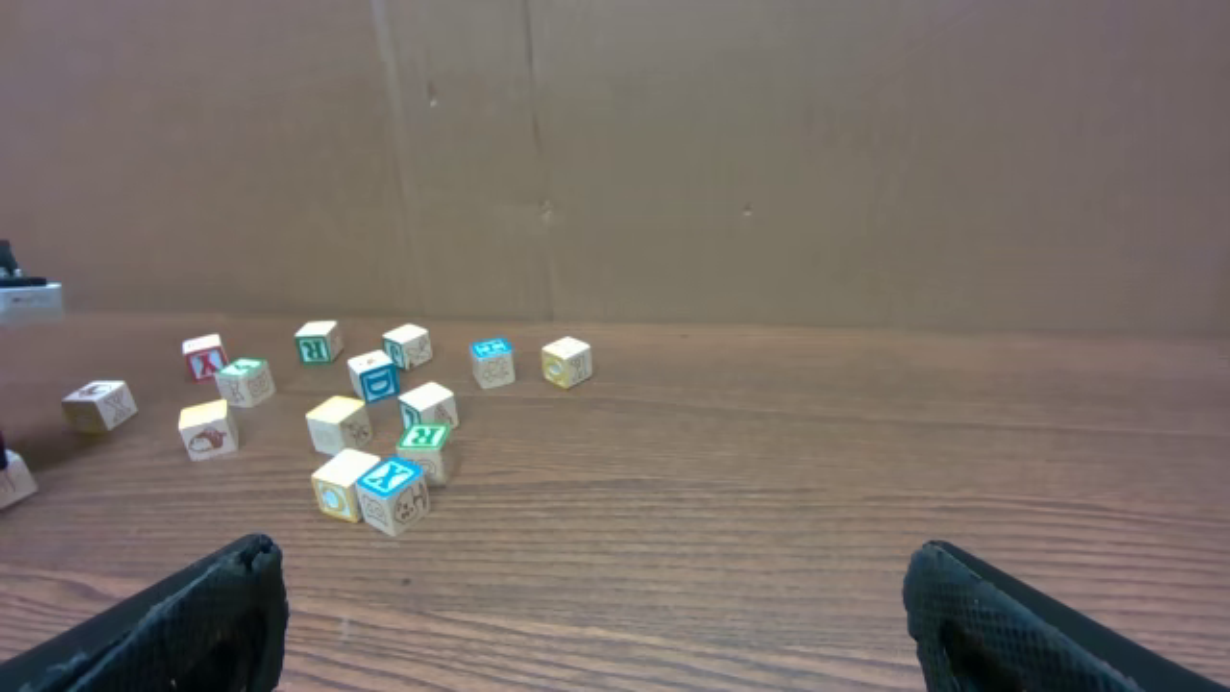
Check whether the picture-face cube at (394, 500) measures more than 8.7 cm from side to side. No
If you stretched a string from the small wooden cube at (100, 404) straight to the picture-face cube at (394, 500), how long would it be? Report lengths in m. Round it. About 0.30 m
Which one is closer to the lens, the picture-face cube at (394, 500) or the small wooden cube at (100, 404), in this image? The picture-face cube
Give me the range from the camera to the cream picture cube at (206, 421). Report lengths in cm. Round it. About 44 cm
